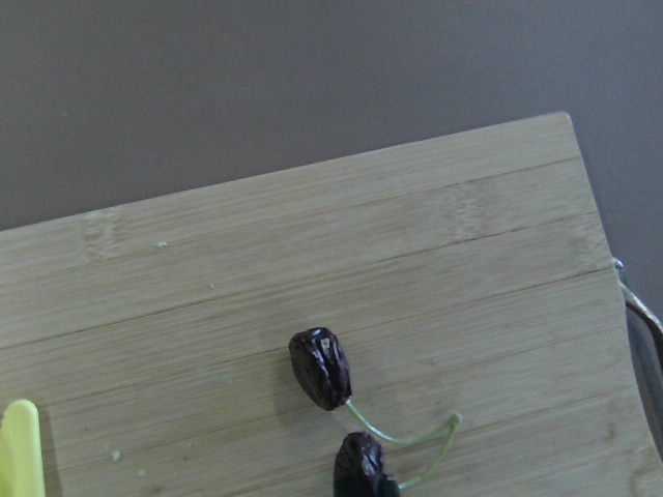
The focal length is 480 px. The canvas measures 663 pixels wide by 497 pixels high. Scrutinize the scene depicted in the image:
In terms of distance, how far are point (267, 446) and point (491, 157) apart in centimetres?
14.4

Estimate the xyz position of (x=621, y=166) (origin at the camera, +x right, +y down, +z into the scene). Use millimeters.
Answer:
(125, -37, 208)

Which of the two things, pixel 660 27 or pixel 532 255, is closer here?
pixel 532 255

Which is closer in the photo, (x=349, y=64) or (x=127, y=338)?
(x=127, y=338)

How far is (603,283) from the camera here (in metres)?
0.196

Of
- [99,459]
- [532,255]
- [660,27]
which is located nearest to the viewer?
[99,459]

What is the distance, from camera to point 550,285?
0.194 m

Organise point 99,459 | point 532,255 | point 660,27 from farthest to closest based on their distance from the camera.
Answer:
point 660,27, point 532,255, point 99,459

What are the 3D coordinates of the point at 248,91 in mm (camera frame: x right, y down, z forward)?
(-35, -67, 201)

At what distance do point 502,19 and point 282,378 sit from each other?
7.12 inches

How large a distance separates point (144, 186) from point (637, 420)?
0.715 feet

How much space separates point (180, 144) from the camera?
19.7 cm

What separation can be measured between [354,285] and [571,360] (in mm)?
92

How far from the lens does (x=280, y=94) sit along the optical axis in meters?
0.202

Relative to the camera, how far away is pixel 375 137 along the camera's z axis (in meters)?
0.202

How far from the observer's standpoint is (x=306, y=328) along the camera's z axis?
185 mm

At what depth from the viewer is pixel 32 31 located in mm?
198

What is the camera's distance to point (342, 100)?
0.667 ft

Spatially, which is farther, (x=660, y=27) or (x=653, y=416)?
(x=660, y=27)

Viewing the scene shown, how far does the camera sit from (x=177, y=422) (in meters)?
0.177

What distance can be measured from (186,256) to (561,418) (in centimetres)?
15.9

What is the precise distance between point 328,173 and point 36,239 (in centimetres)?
11.3

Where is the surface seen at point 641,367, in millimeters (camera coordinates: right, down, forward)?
(126, 47, 195)
